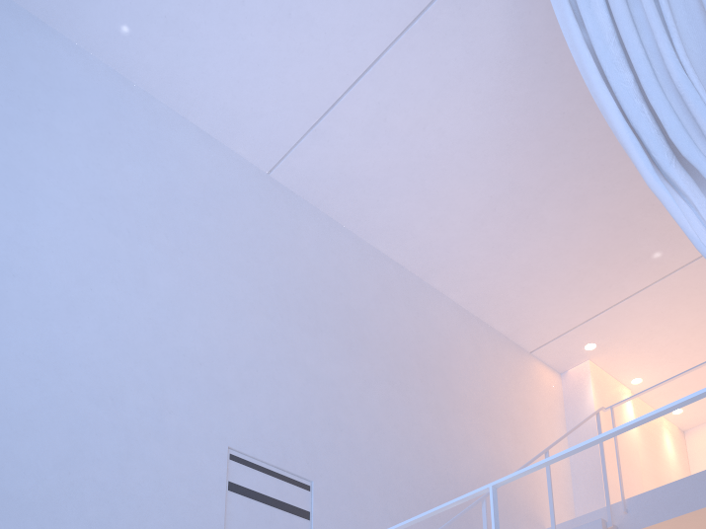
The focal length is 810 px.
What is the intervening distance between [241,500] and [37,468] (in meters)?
0.71

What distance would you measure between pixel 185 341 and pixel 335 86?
3.55 feet

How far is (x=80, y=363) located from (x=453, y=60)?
65.7 inches

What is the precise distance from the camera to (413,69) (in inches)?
131

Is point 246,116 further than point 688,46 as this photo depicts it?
Yes

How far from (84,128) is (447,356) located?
5.88 feet

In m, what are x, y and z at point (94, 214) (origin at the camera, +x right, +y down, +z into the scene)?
(-0.83, -0.15, 2.87)

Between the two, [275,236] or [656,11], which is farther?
[275,236]

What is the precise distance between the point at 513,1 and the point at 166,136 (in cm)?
123

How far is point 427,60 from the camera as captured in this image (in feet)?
10.9

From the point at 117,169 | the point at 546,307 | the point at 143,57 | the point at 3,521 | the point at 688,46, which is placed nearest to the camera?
the point at 3,521

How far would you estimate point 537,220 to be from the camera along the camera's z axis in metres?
3.85

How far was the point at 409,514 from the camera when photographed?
3.19 m

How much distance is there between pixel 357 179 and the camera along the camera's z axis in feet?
12.0

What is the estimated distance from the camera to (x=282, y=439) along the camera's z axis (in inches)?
115

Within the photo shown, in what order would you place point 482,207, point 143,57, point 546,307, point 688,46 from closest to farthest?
point 688,46, point 143,57, point 482,207, point 546,307

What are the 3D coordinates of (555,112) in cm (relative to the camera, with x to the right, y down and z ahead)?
(73, -49, 347)

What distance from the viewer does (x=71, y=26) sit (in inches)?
125

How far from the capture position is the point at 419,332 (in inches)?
152

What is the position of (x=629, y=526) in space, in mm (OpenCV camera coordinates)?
(1234, 1082, 3523)

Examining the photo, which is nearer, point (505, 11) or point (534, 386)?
point (505, 11)

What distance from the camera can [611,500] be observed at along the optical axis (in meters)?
4.06

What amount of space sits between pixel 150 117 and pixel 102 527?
1.59 metres
